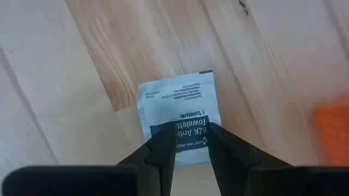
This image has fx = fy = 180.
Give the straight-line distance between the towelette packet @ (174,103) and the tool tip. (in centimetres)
Approximately 2.2 cm

